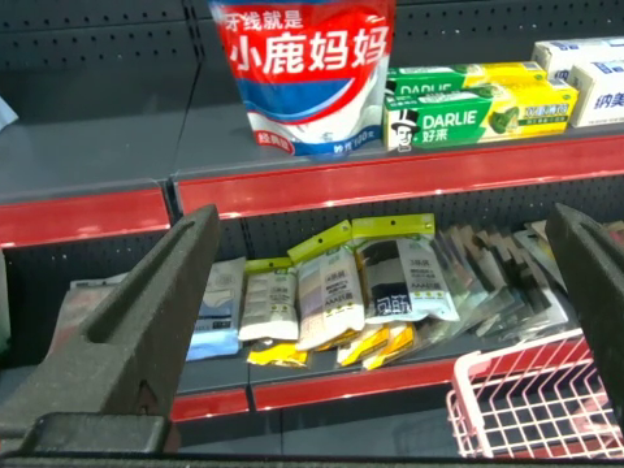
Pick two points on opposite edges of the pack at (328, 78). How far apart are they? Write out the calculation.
Physical span ≈ 13.1 cm
Opposite edges: (235, 78), (385, 78)
Apparent span = 385 - 235 = 150 px
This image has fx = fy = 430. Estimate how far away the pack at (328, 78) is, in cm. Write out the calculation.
Depth = focal length * physical span / apparent span = 430 * 13.1 / 150 = 37.6 cm
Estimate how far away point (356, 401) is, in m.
1.01
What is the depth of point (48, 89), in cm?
55.0
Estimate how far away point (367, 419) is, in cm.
102.7
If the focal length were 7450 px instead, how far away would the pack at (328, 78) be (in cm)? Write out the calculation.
Depth = focal length * physical span / apparent span = 7450 * 13.1 / 150 = 650.6 cm
